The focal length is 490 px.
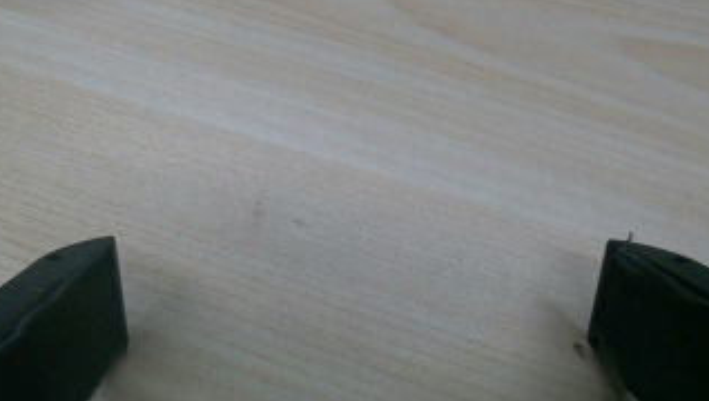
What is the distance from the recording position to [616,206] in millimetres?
117

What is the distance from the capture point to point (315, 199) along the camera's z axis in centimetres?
11.2

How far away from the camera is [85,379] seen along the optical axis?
0.068m

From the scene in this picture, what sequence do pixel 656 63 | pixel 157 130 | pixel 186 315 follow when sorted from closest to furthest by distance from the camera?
pixel 186 315
pixel 157 130
pixel 656 63

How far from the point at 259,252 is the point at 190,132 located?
38mm

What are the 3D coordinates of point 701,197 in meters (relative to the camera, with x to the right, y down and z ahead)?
(0.081, -0.001, 0.120)

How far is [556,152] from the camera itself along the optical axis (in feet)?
0.406

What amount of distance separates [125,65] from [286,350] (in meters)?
0.089

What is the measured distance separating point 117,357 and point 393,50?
0.339 feet

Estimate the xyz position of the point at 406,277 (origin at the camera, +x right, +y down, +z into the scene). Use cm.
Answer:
(1.1, 1.7, 10.4)

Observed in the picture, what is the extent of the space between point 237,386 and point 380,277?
37mm

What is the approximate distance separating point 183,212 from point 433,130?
0.064 m

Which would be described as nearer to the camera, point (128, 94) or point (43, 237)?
point (43, 237)

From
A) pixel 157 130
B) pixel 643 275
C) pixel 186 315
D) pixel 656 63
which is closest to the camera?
pixel 643 275

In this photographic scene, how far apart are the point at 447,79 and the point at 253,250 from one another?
0.229 feet

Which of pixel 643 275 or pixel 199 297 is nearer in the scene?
pixel 643 275

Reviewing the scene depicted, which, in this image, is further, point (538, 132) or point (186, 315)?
point (538, 132)

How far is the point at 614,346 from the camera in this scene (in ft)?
0.286

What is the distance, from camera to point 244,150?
0.386ft

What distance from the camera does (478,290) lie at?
0.104 metres

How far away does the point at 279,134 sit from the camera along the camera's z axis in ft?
0.396

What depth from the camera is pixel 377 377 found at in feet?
0.308

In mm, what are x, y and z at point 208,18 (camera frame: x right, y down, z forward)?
(-43, -53, 139)
